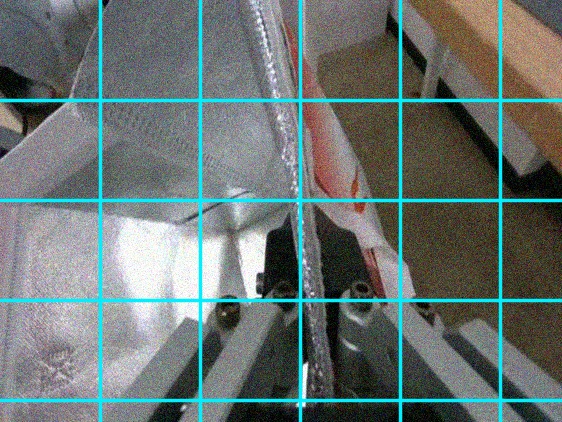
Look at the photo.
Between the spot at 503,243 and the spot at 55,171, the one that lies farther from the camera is the spot at 503,243.
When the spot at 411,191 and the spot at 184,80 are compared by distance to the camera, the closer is the spot at 184,80.
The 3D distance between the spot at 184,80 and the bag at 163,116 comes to 20 mm.
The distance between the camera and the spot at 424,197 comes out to 989 mm.
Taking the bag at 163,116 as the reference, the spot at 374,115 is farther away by 1048 mm.
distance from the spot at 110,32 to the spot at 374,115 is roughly 1209 mm
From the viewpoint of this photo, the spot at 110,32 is 127 mm away.
